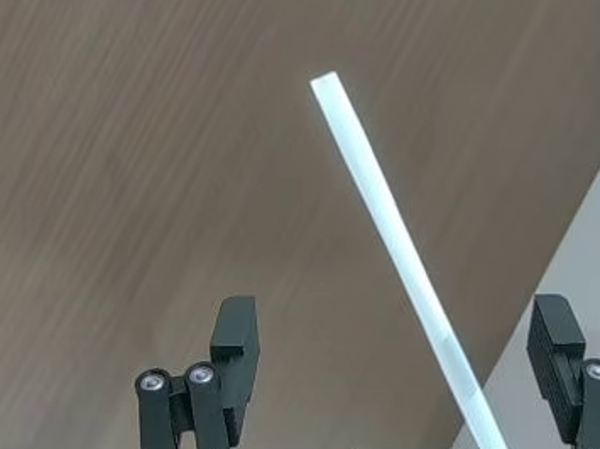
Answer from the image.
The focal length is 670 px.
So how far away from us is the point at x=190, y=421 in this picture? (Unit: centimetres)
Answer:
16.1
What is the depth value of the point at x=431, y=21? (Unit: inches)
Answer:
17.0
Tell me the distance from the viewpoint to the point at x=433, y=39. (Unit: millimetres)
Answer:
441
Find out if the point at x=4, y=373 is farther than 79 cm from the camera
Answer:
Nope
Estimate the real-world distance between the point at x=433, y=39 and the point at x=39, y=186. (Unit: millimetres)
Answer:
268
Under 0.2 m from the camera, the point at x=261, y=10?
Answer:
Nope
